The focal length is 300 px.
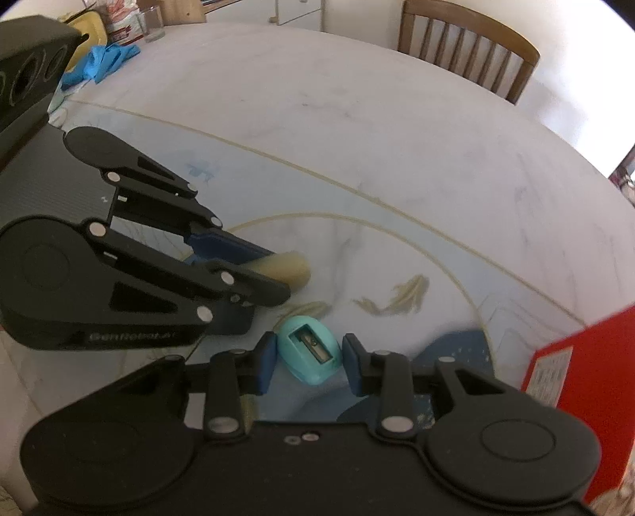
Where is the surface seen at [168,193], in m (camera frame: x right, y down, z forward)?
(-0.069, -0.038, 0.128)

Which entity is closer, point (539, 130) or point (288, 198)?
point (288, 198)

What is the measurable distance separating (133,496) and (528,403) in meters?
0.09

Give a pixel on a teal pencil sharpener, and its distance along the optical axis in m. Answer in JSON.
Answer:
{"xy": [310, 351], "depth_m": 0.138}

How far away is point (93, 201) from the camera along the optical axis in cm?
8.8

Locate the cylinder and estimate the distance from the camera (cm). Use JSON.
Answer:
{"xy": [295, 268], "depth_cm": 17.4}

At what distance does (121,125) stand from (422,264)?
1.218ft

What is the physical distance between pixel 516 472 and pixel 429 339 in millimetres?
150

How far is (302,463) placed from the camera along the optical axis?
47 mm

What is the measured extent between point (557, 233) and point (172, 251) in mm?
349

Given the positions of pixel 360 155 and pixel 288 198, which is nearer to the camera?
pixel 288 198

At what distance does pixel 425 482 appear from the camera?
40 mm

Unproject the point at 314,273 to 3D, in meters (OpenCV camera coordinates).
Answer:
(0.002, 0.001, 0.199)

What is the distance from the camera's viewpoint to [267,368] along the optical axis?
4.28 inches

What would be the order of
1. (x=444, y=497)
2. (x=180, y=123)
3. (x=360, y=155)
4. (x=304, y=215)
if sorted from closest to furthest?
1. (x=444, y=497)
2. (x=304, y=215)
3. (x=360, y=155)
4. (x=180, y=123)

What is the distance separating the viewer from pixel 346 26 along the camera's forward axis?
32.41 inches

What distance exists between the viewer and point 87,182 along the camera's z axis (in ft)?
0.29

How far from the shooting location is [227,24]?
418mm

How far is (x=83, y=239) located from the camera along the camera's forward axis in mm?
76
